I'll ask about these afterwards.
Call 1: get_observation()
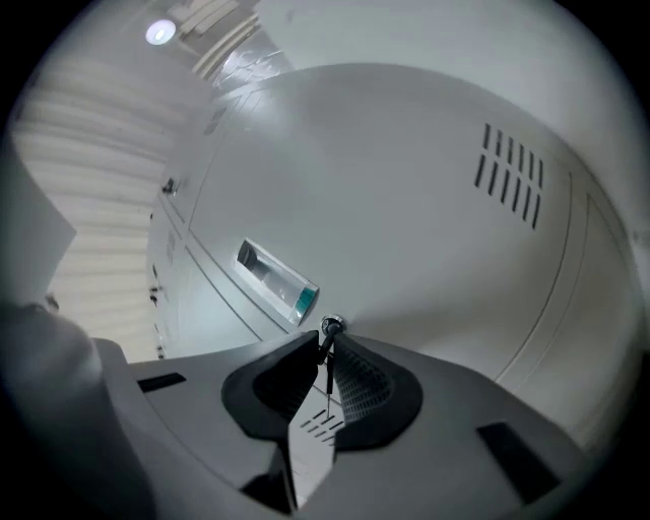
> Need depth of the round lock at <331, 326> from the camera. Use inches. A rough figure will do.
4
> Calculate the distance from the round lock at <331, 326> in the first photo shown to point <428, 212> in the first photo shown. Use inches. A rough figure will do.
4
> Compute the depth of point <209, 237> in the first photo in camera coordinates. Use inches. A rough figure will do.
7
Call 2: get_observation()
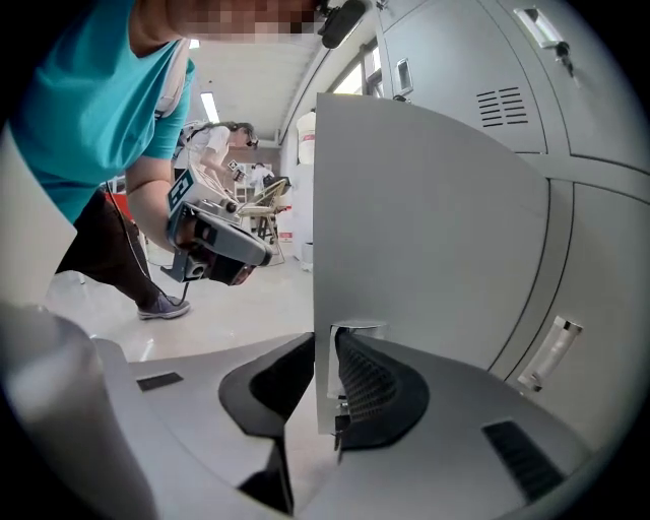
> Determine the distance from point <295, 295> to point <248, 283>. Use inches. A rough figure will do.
14
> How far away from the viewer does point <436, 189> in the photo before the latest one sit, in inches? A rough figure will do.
3
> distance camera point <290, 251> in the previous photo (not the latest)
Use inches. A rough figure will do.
5
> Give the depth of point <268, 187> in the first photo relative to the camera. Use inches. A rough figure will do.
5
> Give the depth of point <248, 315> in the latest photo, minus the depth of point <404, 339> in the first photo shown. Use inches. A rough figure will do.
21
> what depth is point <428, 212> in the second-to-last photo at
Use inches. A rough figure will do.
3
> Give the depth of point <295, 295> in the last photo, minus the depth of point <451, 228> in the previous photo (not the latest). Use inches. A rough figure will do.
29
